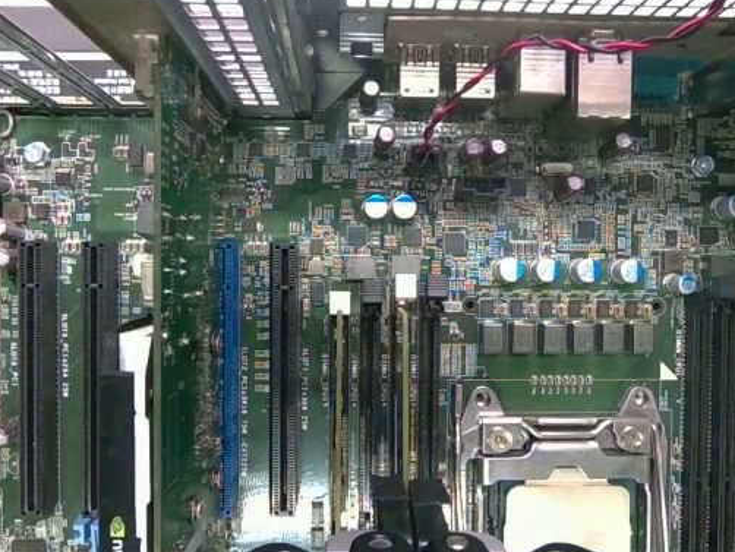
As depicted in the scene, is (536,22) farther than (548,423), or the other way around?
(548,423)

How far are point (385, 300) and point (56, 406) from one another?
0.117 m

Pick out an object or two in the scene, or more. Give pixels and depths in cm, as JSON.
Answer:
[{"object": "socket", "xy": [561, 463], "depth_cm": 19.5}, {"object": "slotted ram", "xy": [404, 388], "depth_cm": 19.5}]

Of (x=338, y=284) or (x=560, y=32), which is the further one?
(x=338, y=284)

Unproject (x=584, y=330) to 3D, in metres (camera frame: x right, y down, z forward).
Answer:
(0.073, 0.018, 0.194)

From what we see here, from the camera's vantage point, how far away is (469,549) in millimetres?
99

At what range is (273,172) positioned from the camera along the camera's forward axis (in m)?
0.198

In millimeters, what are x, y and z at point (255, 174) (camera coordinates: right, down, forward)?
(-38, -34, 198)

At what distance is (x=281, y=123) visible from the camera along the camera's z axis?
19.8 cm

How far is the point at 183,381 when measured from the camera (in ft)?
0.470

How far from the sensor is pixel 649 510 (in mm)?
198

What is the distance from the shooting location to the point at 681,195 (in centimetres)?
20.3

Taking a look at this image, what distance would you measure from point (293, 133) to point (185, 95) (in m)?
0.059

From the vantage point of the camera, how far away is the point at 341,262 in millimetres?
199

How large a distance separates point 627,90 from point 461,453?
5.00 inches

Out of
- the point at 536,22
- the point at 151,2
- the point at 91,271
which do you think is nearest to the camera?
the point at 151,2

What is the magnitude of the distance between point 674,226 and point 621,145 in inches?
1.46

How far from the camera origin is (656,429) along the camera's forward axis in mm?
198
